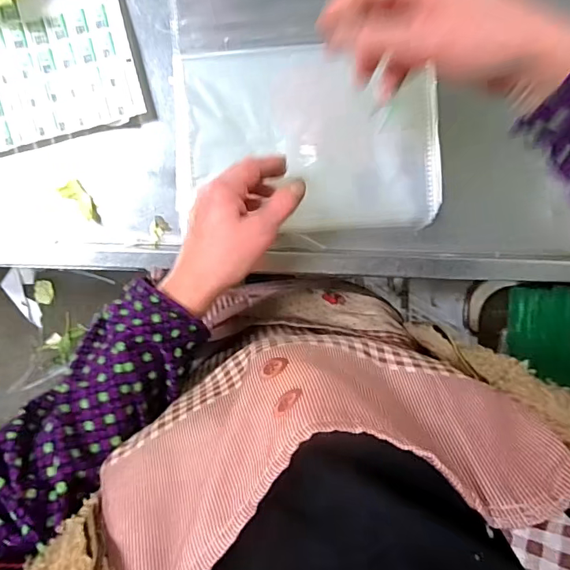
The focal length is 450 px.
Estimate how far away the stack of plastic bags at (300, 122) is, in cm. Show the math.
Edge pixels: (176, 139), (439, 139)
True size ≈ 26.3 cm
Size in the image = 439 - 176 = 263 px
Distance from the camera = focal length × true size / size in the image = 450 × 26.3 / 263 = 45.0 cm
